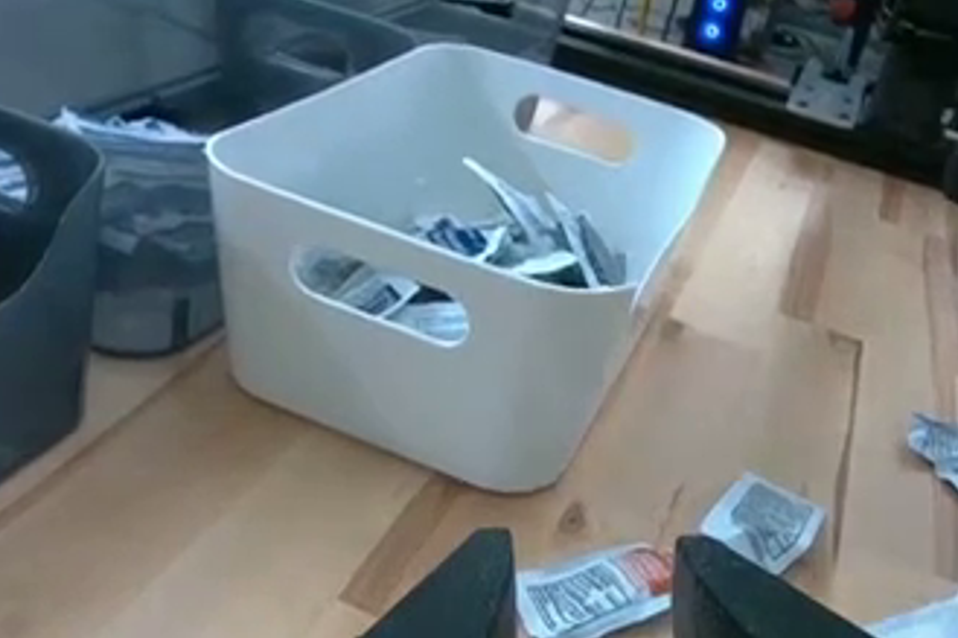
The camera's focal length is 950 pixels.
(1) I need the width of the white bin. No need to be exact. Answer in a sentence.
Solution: The width across the white bin works out to 0.15 meters.
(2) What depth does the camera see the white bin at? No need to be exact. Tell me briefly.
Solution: The scene depth at the white bin is 0.29 meters.
